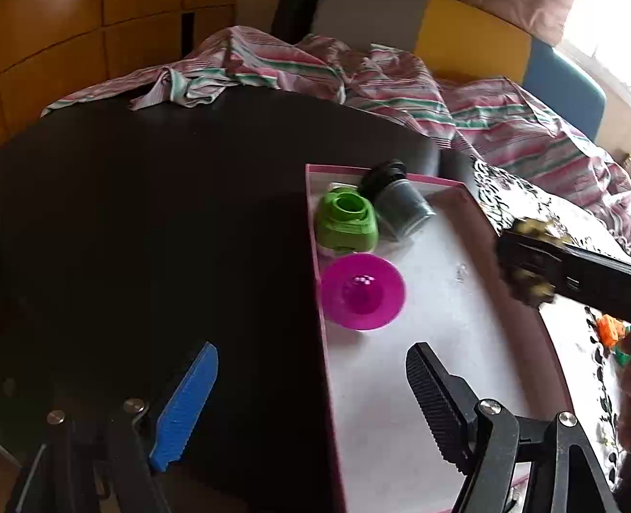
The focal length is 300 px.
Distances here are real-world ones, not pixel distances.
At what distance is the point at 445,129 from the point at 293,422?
0.66 metres

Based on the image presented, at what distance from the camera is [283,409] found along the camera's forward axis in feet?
0.56

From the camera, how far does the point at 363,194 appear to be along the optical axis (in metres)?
0.27

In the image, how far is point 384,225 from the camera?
28.5 centimetres

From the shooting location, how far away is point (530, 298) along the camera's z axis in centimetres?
15.9

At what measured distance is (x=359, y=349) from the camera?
19.8 cm

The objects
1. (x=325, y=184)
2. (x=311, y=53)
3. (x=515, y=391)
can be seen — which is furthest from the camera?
(x=311, y=53)

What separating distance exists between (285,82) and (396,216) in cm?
48.0

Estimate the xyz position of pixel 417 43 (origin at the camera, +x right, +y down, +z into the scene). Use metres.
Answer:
(0.342, -0.708, 0.764)

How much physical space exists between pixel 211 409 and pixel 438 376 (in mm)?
141

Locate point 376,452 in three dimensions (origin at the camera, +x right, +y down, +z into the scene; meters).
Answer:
(0.038, 0.119, 0.151)

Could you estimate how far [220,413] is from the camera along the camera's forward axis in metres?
0.16

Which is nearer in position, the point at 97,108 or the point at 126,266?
the point at 126,266

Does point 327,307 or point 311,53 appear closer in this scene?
point 327,307

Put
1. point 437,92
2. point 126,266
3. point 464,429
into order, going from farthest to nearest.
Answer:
1. point 437,92
2. point 126,266
3. point 464,429

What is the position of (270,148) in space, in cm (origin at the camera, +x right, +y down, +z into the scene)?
(-5.9, -14.2, 37.1)

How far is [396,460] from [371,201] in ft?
0.71

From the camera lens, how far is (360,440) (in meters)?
0.16

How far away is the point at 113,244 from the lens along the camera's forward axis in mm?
232

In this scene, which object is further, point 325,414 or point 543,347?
point 543,347

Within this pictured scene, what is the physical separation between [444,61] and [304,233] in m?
0.91

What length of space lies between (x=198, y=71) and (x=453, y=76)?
0.78 meters

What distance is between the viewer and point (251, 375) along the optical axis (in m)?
0.18
